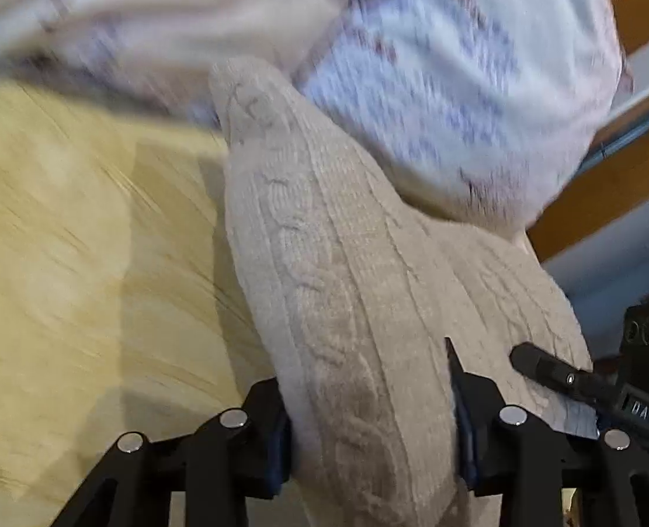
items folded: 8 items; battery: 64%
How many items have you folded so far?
8 items
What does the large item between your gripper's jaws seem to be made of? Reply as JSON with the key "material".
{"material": "knitted fabric"}
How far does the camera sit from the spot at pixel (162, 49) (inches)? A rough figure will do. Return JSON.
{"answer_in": 6}
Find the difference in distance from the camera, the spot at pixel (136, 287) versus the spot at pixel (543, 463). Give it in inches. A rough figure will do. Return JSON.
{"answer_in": 3}
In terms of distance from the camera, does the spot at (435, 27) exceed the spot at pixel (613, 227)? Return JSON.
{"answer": false}
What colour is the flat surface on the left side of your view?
The flat surface on the left is pale yellow.
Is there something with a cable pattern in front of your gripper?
Yes, there is an item with a cable pattern in front of the gripper.
